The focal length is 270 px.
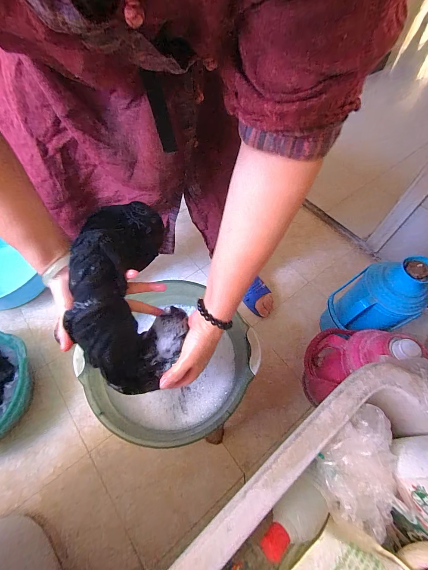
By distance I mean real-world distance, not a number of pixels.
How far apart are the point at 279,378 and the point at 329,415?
20.39 inches

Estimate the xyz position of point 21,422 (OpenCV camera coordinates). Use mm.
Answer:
(-554, 396, 769)

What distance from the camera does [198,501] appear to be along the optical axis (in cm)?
67.9

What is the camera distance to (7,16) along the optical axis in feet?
0.56

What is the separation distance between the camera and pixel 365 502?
327mm

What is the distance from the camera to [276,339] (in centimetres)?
90.2

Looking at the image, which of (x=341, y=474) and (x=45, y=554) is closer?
(x=341, y=474)

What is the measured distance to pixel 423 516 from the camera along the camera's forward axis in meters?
0.32

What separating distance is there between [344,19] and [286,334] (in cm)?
83.6

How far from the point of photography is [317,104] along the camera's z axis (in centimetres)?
20.2

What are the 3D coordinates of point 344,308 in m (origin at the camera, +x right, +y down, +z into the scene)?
(0.364, 0.067, 0.748)

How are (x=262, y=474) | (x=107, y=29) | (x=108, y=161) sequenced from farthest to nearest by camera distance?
(x=108, y=161), (x=262, y=474), (x=107, y=29)

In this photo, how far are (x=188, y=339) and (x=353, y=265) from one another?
914 mm

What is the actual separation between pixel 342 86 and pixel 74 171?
0.50 meters

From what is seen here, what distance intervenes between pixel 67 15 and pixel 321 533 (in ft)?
1.72

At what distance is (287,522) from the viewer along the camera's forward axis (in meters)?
0.33

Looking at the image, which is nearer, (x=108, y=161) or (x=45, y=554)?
(x=108, y=161)

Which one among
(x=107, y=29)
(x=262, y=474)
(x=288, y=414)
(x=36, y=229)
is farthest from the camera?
(x=288, y=414)

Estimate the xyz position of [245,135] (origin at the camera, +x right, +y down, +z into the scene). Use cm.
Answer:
(3.1, -14.7, 26.3)

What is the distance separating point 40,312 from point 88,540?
659 mm

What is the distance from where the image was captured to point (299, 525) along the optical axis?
0.33 meters

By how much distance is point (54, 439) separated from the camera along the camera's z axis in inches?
29.29

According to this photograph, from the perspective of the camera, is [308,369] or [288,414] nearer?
[308,369]
